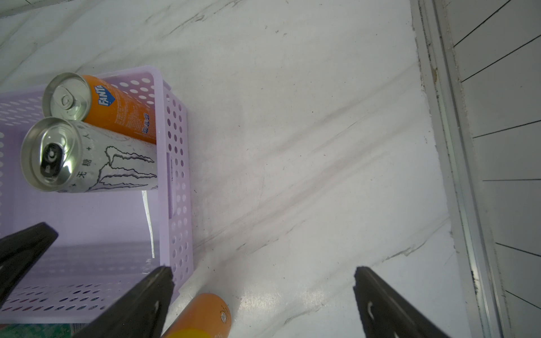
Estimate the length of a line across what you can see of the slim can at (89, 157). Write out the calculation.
Physical span ≈ 5.3 cm
Endpoints: (88, 191), (90, 125)
Span in pixels = √((90 − 88)² + (191 − 125)²) = 66 px
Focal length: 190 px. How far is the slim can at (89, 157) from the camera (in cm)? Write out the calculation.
Distance from the camera = focal length × physical span ÷ span in pixels = 190 × 5.3 ÷ 66 = 15.3 cm
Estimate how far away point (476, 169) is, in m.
0.256
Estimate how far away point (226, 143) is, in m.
0.281
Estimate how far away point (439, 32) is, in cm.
26.9
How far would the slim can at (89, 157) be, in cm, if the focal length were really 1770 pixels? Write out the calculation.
Distance from the camera = focal length × physical span ÷ span in pixels = 1770 × 5.3 ÷ 66 = 142.1 cm
